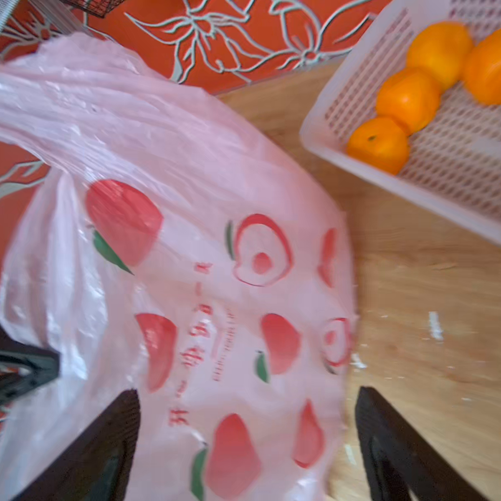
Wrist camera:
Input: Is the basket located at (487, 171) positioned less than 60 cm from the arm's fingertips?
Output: Yes
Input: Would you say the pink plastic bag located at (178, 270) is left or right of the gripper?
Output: Left
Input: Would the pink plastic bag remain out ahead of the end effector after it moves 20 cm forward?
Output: No
